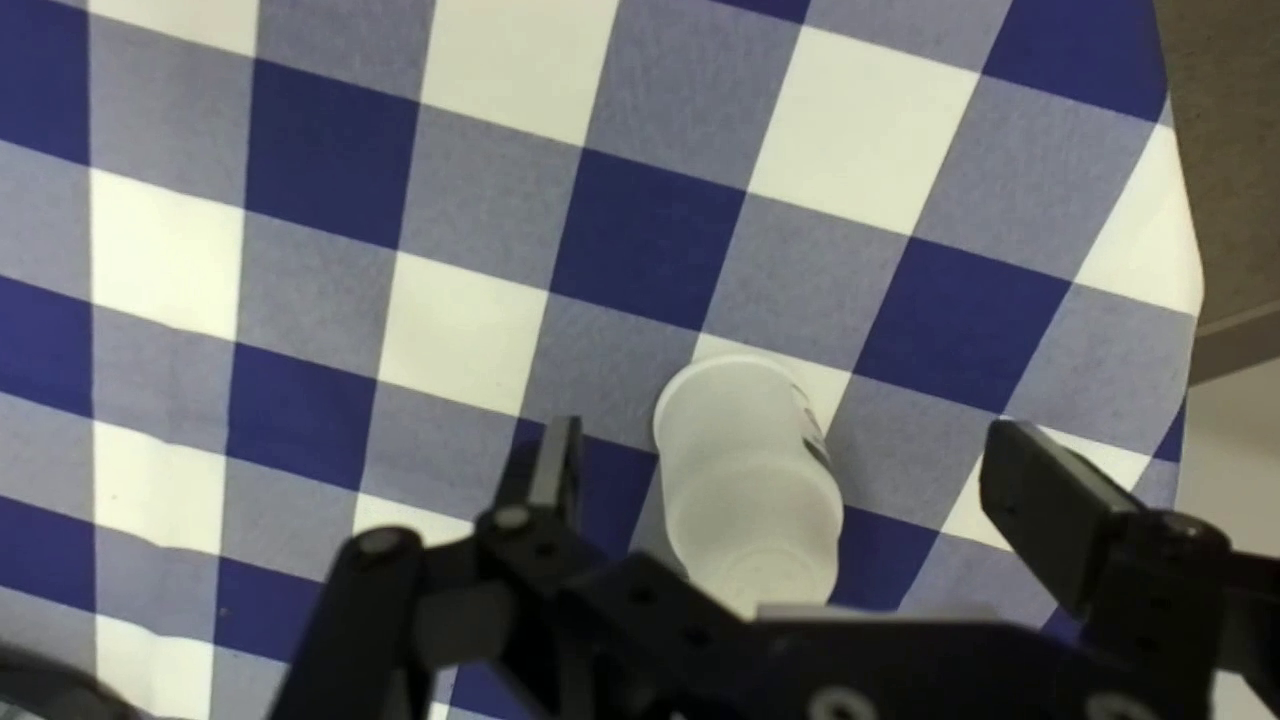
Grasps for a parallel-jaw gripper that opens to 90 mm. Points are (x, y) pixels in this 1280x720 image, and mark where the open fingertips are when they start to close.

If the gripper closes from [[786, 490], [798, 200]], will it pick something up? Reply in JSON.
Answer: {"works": false, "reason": "finger_hits_object"}

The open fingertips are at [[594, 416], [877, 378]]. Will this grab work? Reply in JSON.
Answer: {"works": false, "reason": "slips"}

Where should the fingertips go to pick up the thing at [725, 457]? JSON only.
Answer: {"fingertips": [[629, 400], [879, 553]]}

